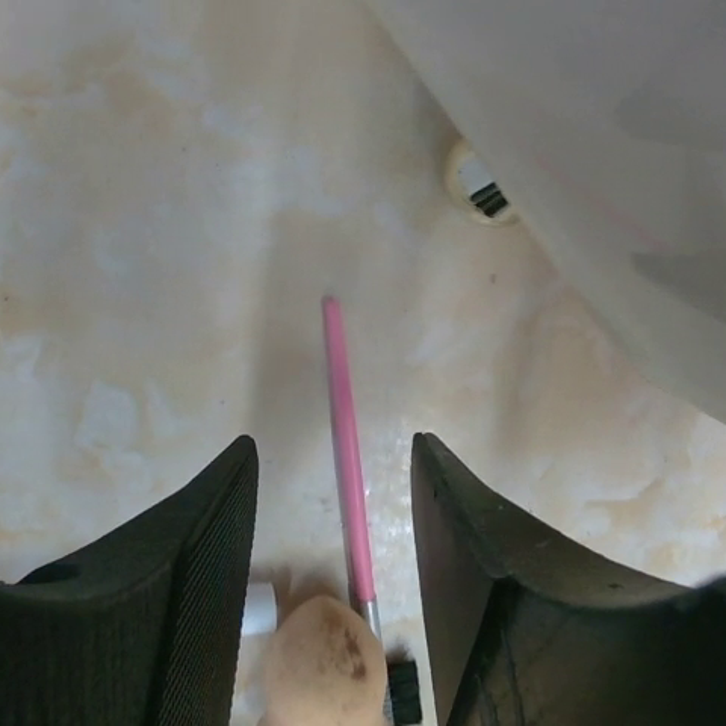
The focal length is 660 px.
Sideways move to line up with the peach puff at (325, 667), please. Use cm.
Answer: 0.2 cm left
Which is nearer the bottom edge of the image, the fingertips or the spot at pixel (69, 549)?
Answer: the spot at pixel (69, 549)
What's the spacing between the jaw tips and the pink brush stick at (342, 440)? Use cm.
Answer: about 3.0 cm
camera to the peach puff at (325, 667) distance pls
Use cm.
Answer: about 16.2 cm
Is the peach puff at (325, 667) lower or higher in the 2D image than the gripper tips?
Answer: lower
